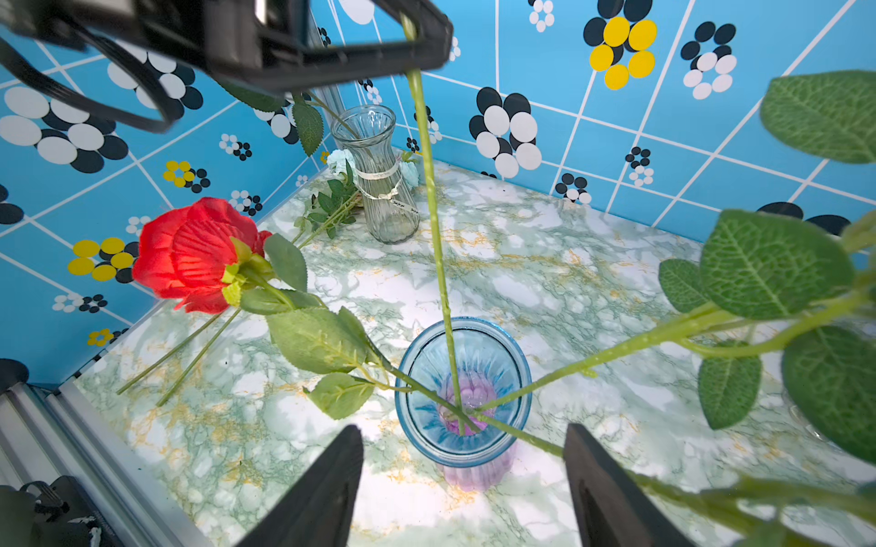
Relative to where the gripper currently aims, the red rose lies 6.5 inches left and 0.6 inches up.
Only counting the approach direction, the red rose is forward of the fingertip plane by 4.2 inches.
